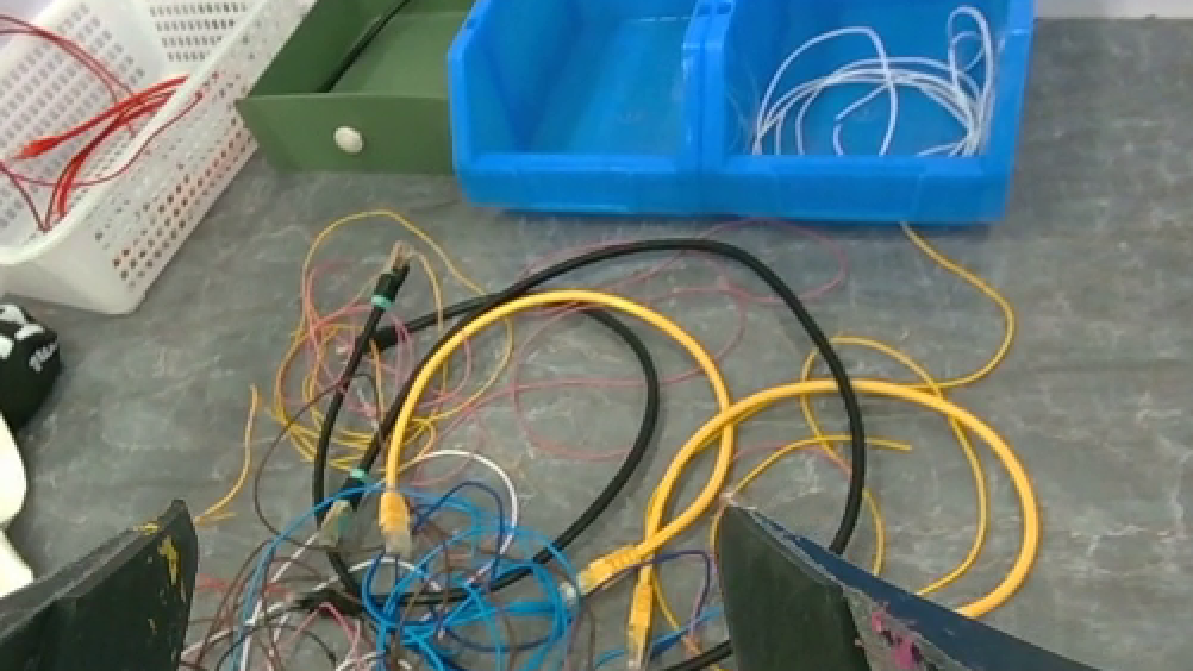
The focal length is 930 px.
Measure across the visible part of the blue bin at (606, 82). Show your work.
Real size ≈ 29.9 cm
Opposite edges: (465, 27), (1032, 27)
Size in pixels = 1032 - 465 = 567 px
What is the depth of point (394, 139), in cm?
65.0
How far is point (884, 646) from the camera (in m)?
0.09
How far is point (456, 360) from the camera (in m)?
0.56
